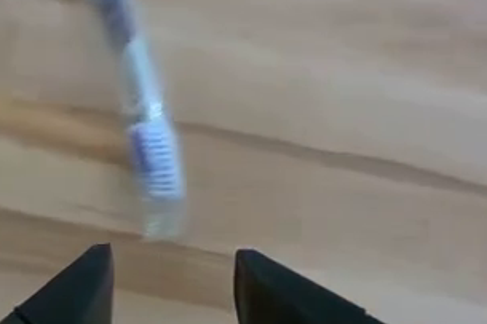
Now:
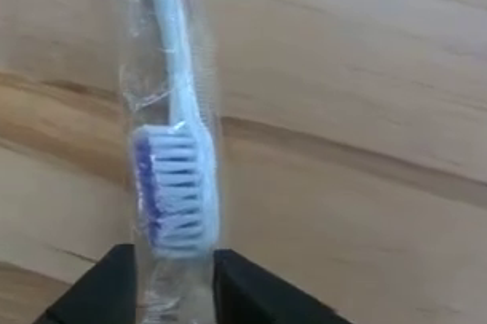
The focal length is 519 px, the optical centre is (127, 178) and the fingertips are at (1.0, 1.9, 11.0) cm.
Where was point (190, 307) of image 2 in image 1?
[166, 226]
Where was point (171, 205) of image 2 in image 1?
[155, 164]
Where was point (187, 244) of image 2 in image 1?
[166, 187]
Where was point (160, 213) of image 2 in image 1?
[149, 169]
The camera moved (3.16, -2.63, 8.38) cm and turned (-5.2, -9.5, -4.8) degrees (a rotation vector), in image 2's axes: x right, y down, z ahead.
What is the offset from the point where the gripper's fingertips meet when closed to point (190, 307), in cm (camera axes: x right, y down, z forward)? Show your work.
Same point in image 1: (166, 226)
Lens distortion: small
Without the rotation = (166, 226) rotated by (5.2, 9.5, 4.8) degrees = (252, 186)
Parallax in y = 186 - 307 = -121 px
Pixels from centre = 186 - 178 = 8 px
Depth = (focal length × move down - pixels from centre × move ahead) / parallax = (519 × (-2.63) - 8 × 8.38) / (-121) = (-1364.97 - 67.04) / (-121) = -1432.01 / (-121) = 11.8 cm
Right of the camera = (x - centre x) × depth / focal length = (190 - 127) × 11.8 / 519 = 1.4 cm
Down from the camera = (y - centre y) × depth / focal length = (307 - 178) × 11.8 / 519 = 2.9 cm
From the fingertips = (right, down, depth) - fingertips = (1.4, 2.9, 11.8) - (1.0, 1.9, 11.0) = (0.4, 1.0, 0.8) cm
If I closed now, would that point be between the fingertips? maybe
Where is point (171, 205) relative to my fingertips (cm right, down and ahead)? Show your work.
Same point in image 1: (155, 164)
Lens distortion: small
Without the rotation = (155, 164) rotated by (5.2, 9.5, 4.8) degrees = (246, 122)
Parallax in y = 122 - 205 = -83 px
Pixels from centre = 122 - 178 = -56 px
Depth = (focal length × move down - pixels from centre × move ahead) / parallax = (519 × (-2.63) - (-56) × 8.38) / (-83) = (-1364.97 - (-469.28)) / (-83) = -895.69 / (-83) = 10.8 cm
Right of the camera = (x - centre x) × depth / focal length = (171 - 127) × 10.8 / 519 = 0.9 cm
Down from the camera = (y - centre y) × depth / focal length = (205 - 178) × 10.8 / 519 = 0.6 cm
From the fingertips = (right, down, depth) - fingertips = (0.9, 0.6, 10.8) - (1.0, 1.9, 11.0) = (-0.1, -1.3, -0.2) cm
If I closed now, would that point be between the fingertips? maybe
